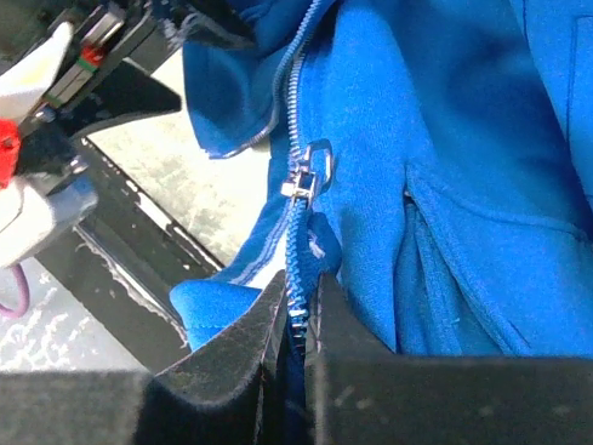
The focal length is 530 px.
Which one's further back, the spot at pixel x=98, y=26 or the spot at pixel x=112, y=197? The spot at pixel x=112, y=197.
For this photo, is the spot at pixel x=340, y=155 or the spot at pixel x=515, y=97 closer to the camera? The spot at pixel x=340, y=155.
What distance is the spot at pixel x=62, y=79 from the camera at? 8.2 in.
